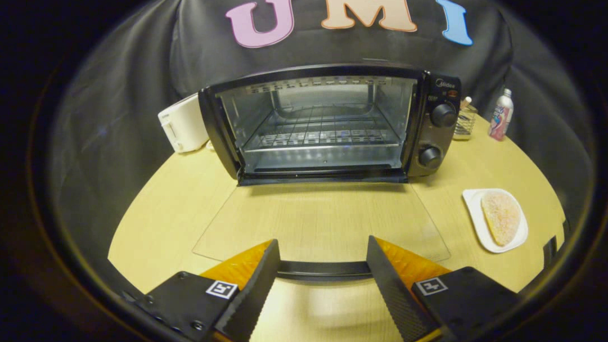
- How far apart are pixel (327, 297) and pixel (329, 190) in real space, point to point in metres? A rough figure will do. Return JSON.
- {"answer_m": 0.19}
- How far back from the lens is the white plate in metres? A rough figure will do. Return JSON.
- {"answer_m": 0.18}
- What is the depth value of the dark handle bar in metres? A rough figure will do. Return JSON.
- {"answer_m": 0.16}
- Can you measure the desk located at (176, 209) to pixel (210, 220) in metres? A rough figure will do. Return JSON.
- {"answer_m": 0.11}
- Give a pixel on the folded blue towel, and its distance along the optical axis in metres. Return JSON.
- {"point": null, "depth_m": null}
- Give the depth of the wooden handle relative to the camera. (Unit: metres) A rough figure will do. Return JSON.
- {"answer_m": null}
